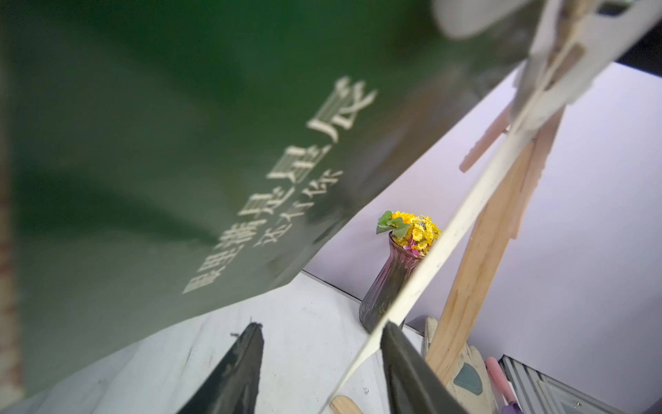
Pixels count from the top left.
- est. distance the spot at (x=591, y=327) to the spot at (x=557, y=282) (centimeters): 11.5
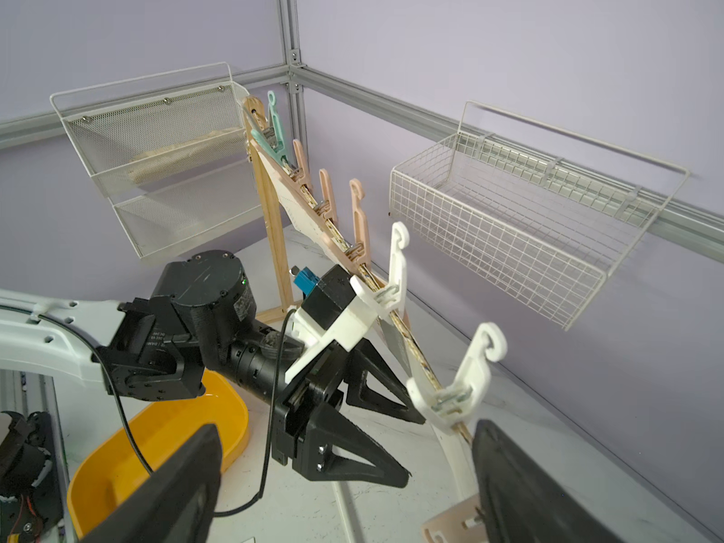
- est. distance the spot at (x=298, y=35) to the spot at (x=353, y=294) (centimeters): 72.0
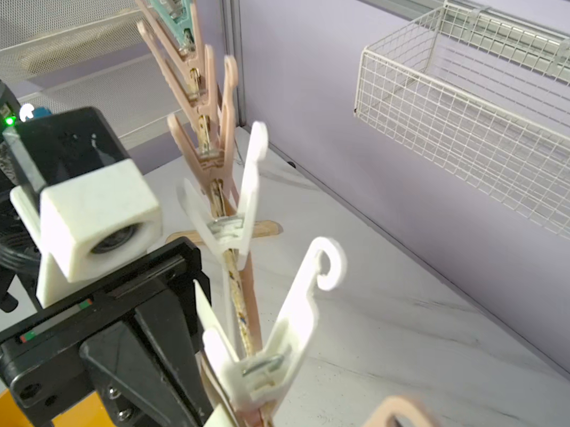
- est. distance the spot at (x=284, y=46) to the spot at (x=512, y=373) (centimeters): 68.0
